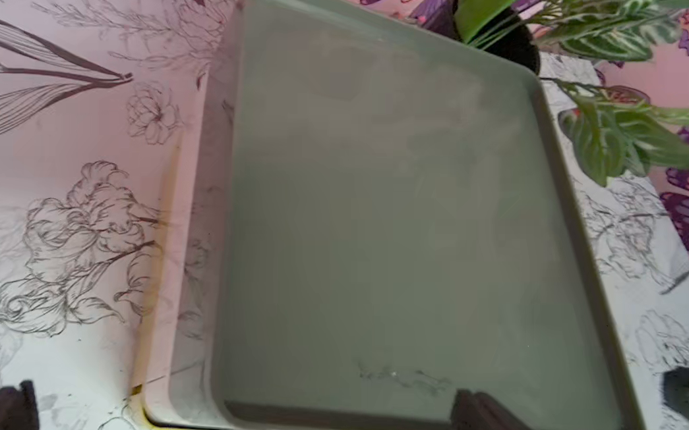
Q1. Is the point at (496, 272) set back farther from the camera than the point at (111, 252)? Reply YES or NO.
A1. NO

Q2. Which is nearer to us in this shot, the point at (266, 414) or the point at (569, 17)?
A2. point at (266, 414)

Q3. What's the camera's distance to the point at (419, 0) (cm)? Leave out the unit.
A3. 61.3

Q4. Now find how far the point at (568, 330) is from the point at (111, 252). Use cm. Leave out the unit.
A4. 30.1

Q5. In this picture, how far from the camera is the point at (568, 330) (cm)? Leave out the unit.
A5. 24.1

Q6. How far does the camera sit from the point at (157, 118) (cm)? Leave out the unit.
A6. 38.8

